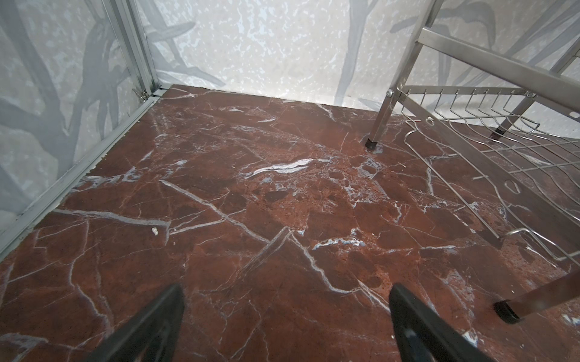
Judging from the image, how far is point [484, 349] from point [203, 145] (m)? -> I get 0.341 m.
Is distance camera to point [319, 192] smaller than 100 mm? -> no
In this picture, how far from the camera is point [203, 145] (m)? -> Looks like 0.280 m.
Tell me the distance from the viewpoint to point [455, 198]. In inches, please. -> About 10.7 in from the camera.
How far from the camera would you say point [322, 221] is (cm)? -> Roughly 22.0 cm from the viewpoint.
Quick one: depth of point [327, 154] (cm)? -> I'd estimate 30.2 cm.
